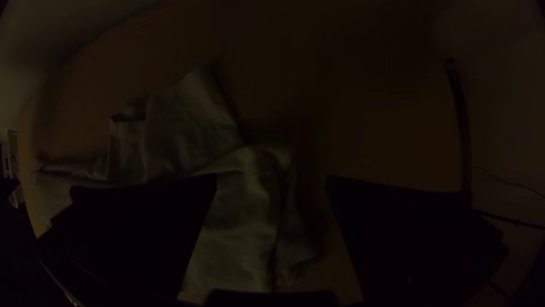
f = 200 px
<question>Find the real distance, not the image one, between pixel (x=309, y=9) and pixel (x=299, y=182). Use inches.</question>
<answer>8.3</answer>
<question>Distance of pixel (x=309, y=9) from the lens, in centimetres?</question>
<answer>21.3</answer>
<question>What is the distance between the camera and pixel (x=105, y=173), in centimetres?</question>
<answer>17.6</answer>
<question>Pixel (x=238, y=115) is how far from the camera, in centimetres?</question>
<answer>20.1</answer>
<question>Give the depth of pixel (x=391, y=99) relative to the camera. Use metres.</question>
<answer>0.203</answer>
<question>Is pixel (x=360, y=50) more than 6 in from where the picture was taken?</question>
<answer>yes</answer>
